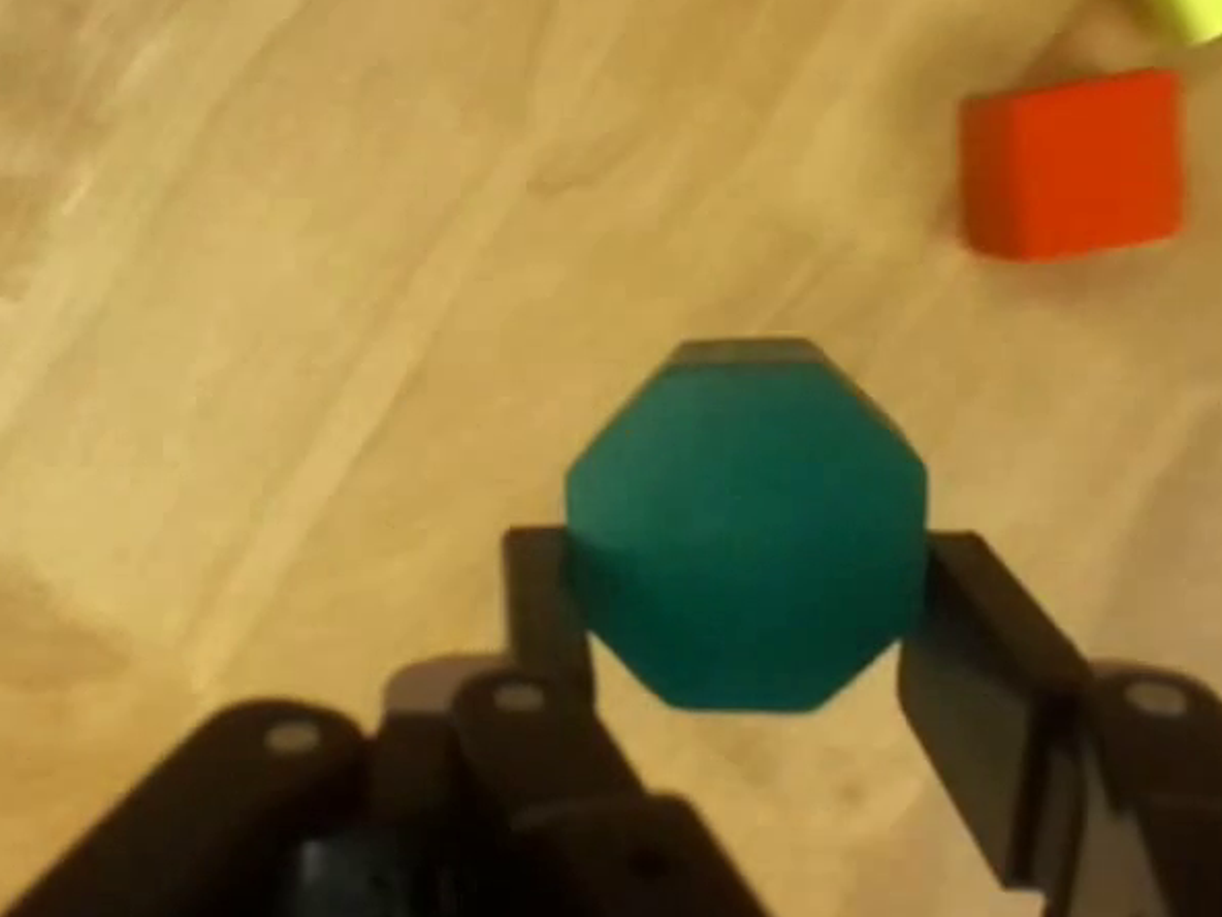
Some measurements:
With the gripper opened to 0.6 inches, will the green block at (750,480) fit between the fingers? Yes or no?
no
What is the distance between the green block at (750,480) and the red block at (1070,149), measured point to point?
about 7 inches
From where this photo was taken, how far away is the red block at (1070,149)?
about 11 inches
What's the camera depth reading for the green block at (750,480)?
about 6 inches
